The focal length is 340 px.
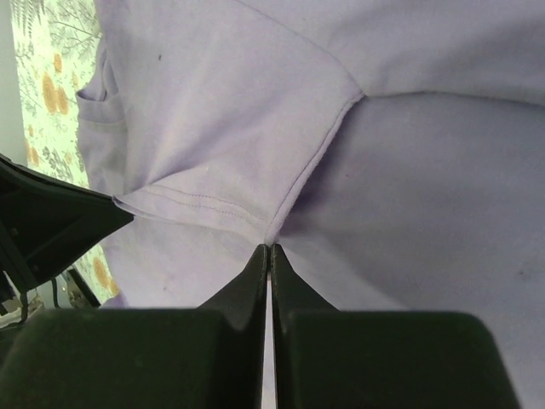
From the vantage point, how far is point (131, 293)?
1.167 ft

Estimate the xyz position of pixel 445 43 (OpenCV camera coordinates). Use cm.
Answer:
(5.9, -5.6, 11.2)

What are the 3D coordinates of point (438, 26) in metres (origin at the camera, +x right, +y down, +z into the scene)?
(0.057, -0.062, 0.113)

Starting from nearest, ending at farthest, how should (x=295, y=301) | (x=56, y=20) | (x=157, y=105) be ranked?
(x=295, y=301)
(x=157, y=105)
(x=56, y=20)

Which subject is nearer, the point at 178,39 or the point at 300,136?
the point at 300,136

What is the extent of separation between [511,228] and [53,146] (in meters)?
0.483

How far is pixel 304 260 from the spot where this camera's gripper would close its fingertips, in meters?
0.038

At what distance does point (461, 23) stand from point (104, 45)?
0.253 m

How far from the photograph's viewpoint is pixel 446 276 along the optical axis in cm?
13.2

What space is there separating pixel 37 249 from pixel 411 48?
22.7 cm

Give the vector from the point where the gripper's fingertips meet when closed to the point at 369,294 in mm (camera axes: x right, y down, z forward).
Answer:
(47, 22, 10)

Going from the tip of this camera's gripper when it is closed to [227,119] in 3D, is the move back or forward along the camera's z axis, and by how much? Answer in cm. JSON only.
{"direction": "forward", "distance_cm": 3.9}

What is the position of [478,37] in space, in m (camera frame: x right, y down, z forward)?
(0.066, -0.055, 0.107)

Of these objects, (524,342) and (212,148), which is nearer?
(524,342)

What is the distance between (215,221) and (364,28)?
12.7 centimetres

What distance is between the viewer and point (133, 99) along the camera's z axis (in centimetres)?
24.8

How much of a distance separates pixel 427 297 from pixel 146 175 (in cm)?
20.0

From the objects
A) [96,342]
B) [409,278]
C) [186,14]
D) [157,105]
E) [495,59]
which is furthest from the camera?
[157,105]

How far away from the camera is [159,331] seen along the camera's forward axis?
0.033m

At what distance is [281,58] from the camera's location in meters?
0.158

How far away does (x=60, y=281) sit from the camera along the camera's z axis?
0.536m

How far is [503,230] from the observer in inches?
4.53

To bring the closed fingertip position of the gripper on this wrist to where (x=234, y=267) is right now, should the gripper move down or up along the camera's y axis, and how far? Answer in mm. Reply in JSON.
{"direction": "down", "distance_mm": 21}

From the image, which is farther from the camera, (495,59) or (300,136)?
(300,136)

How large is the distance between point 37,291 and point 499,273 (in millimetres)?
799

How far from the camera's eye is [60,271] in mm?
216

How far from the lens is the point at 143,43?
8.89 inches
